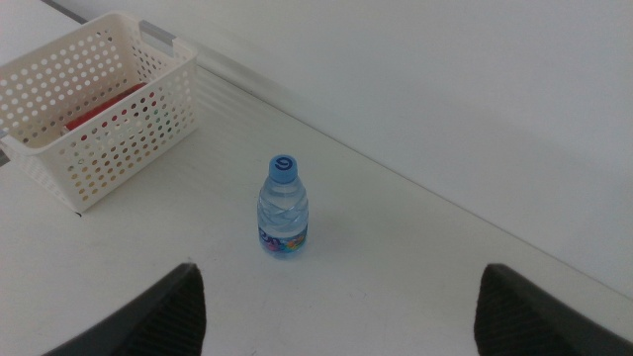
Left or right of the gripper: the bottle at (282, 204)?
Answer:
The answer is left.
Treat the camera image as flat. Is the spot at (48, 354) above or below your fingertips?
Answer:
The spot at (48, 354) appears below the fingertips in the camera image.
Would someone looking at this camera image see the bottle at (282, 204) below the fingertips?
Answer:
No.
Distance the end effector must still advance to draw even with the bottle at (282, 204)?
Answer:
Approximately 373 mm.
